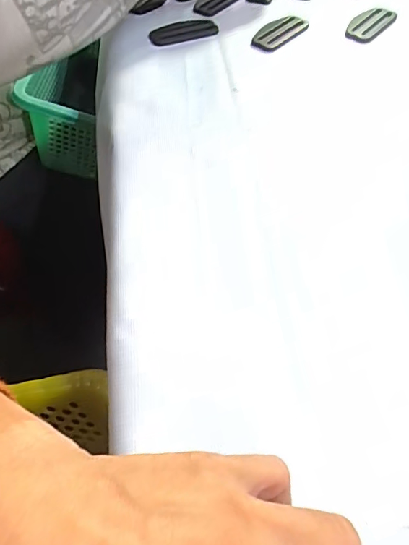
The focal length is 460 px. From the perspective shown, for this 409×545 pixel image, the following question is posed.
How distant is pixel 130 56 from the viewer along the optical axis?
403mm

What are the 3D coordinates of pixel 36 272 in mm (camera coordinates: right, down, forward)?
(-204, 0, 552)

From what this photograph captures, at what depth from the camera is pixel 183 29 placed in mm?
438

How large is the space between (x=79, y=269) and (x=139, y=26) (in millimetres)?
276

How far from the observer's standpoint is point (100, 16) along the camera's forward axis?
1.244ft

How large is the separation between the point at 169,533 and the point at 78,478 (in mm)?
32

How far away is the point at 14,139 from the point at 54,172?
0.222 ft

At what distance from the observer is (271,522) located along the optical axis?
14.0cm

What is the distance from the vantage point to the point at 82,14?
0.37 metres

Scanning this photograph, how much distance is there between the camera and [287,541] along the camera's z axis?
13.9cm

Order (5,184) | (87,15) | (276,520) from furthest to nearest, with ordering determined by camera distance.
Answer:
(5,184), (87,15), (276,520)

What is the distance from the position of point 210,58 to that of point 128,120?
0.11 metres

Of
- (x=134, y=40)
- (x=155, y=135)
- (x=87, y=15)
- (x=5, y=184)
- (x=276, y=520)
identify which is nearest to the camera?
(x=276, y=520)

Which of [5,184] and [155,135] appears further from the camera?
[5,184]

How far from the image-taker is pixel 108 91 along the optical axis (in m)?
0.38

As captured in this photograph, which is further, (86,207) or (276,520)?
(86,207)

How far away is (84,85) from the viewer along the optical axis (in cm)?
64.7

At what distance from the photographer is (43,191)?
524mm

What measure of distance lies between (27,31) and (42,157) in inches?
7.75

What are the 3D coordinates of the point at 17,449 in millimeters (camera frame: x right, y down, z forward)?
(-58, 55, 138)

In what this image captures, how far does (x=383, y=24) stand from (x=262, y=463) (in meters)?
0.43

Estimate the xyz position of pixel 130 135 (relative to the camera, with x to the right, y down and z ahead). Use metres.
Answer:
(-0.053, -0.098, 0.331)
